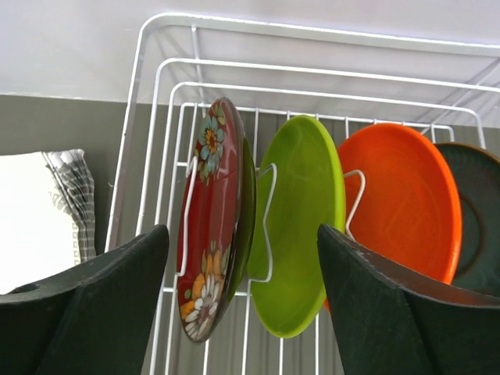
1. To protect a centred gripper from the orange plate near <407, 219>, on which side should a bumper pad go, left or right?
right
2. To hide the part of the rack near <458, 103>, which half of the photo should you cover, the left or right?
right
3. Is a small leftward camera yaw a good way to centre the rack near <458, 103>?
no
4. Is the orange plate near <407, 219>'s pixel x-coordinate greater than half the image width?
yes
